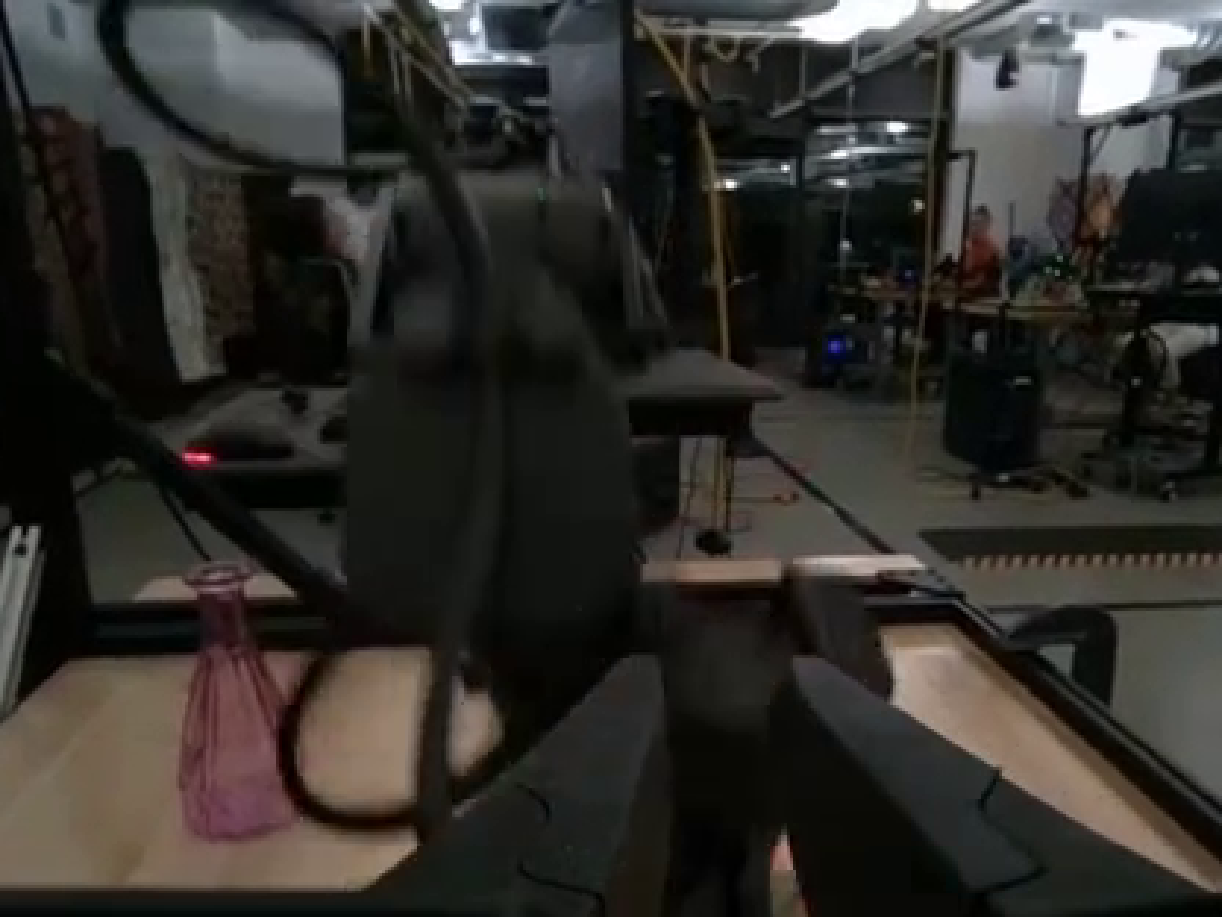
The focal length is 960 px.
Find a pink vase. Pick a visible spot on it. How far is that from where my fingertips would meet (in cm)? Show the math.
Where the fingertips would meet: pixel (729, 695), depth ≈ 10.9 cm
Pink vase: pixel (233, 795), depth ≈ 51.7 cm
Ahead = object depth - fingertip depth = 51.7 - 10.9 = 40.8 cm
Right of the fingertips ≈ -23.0 cm
Down from the fingertips ≈ 12.4 cm
Distance = √(ahead² + right² + down²) = √(40.8² + (-23.0)² + 12.4²) = 48.4 cm
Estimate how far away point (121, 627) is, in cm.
74.9
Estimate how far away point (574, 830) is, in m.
0.066
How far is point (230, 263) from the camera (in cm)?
509.4
